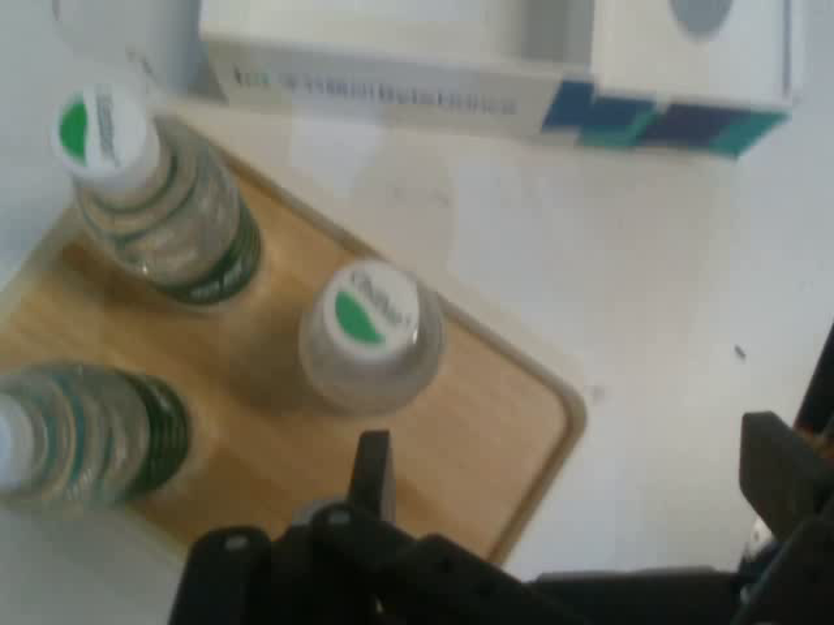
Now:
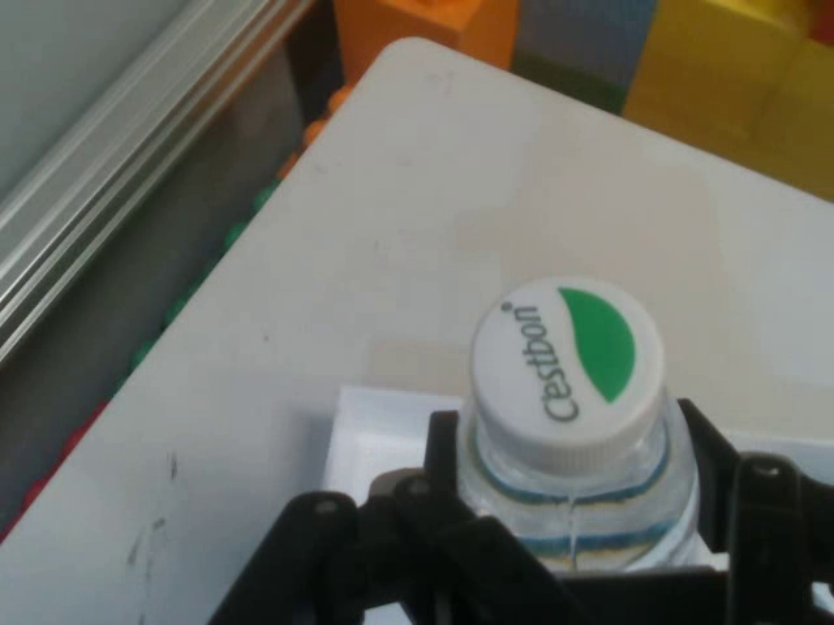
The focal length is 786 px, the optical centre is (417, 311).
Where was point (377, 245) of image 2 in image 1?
out of view
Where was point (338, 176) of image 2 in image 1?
out of view
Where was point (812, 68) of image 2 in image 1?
out of view
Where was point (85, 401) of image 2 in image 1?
out of view
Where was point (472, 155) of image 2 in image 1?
out of view
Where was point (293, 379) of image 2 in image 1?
out of view
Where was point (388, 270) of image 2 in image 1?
out of view
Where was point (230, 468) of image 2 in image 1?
out of view
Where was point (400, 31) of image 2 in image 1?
out of view
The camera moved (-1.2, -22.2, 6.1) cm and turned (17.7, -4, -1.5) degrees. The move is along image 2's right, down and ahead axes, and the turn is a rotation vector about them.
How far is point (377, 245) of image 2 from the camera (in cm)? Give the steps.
Same point in image 1: out of view, so can't triangulate
Depth ~ 56.9 cm
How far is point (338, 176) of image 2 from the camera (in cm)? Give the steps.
Same point in image 1: out of view, so can't triangulate
Depth ~ 59.6 cm
